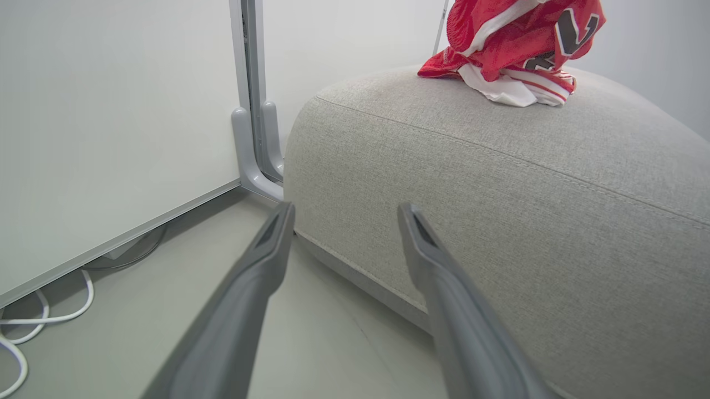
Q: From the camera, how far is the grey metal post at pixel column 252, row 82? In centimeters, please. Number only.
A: 57.6
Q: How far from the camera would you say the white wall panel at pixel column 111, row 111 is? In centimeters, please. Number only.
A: 37.7
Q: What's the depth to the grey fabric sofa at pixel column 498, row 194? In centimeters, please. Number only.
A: 24.8
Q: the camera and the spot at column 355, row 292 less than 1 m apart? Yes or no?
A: yes
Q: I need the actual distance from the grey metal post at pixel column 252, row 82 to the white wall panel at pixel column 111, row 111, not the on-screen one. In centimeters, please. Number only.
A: 26.7
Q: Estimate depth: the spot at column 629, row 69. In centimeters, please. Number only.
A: 83.3
